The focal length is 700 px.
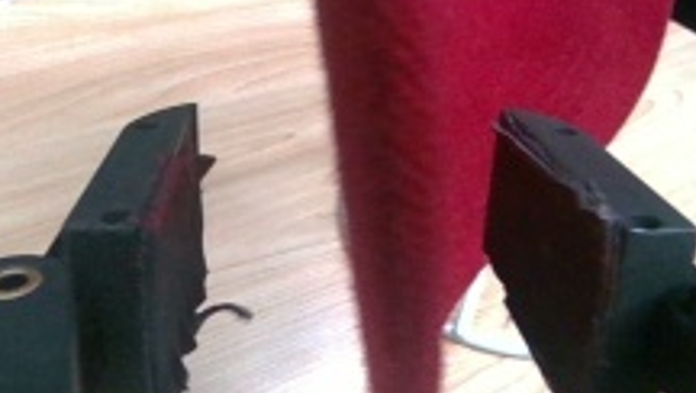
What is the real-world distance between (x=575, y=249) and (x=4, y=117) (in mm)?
317

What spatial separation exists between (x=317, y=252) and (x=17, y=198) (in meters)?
0.133

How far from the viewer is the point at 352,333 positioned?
0.923 ft

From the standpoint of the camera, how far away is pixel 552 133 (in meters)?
0.098

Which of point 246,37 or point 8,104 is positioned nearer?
point 8,104

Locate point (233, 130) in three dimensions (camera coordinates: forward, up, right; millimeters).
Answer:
(359, 34, -60)

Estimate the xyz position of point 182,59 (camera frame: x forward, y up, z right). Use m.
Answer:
(0.398, 0.080, -0.097)

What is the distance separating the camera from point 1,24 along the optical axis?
1.278 ft

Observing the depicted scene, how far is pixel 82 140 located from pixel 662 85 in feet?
1.277

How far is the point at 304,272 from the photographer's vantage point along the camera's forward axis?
0.981 feet

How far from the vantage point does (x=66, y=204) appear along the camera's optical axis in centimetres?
29.6

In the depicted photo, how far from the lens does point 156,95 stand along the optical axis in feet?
1.210

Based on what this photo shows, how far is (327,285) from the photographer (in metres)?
0.296

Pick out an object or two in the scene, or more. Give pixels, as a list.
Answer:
- red brim (391,156)

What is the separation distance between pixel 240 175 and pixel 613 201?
26.7cm

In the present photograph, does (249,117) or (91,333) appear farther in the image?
(249,117)

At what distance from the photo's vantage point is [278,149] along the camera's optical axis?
1.168ft

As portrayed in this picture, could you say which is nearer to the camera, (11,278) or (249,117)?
(11,278)
